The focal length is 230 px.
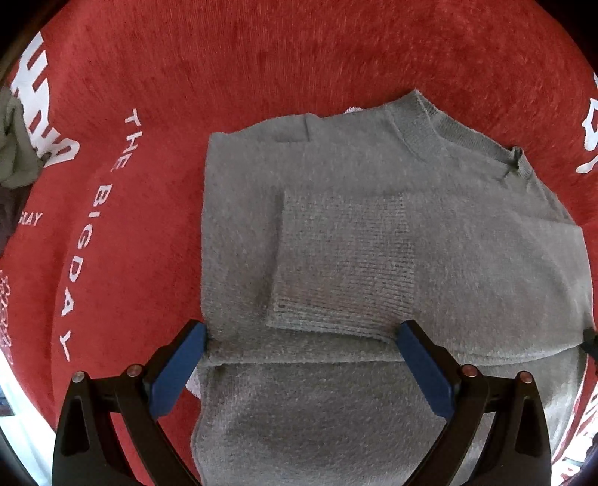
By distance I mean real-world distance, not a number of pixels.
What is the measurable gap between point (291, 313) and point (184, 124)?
20.3 cm

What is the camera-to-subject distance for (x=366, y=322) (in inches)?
4.66

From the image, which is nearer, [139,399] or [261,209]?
[139,399]

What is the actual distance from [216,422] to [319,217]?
0.140m

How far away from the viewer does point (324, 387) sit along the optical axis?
0.372ft

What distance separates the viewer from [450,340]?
0.375 feet

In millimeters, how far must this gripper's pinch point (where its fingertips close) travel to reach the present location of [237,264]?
46

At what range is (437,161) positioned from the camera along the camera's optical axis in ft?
0.517

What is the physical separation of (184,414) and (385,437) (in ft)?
0.456

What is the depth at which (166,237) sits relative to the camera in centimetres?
17.5

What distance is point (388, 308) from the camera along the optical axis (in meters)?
0.121

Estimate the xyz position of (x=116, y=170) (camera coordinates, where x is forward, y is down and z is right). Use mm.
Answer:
(215, -109, -240)

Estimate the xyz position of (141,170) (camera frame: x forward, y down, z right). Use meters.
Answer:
(0.207, -0.096, -0.183)

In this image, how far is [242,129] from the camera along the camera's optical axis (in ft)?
0.627

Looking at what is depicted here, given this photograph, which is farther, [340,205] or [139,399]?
[340,205]

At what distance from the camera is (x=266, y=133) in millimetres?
173

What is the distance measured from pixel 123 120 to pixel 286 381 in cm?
29.3

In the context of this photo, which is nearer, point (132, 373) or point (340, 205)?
point (132, 373)

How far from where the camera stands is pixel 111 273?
0.167 m

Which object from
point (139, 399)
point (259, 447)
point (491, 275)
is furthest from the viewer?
point (491, 275)

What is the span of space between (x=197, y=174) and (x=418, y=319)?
216 mm

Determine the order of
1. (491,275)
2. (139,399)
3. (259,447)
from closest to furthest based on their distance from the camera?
1. (139,399)
2. (259,447)
3. (491,275)

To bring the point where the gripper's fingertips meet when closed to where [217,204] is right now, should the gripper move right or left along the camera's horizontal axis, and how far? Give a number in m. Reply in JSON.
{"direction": "left", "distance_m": 0.054}

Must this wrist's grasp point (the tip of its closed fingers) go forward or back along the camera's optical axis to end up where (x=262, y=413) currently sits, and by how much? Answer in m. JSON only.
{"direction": "back", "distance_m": 0.024}

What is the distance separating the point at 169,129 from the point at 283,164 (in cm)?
14.4

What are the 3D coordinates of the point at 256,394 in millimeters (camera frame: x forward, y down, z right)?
(112, 79, -24)

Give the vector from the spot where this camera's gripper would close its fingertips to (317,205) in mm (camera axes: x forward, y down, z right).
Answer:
(10, -65, 11)
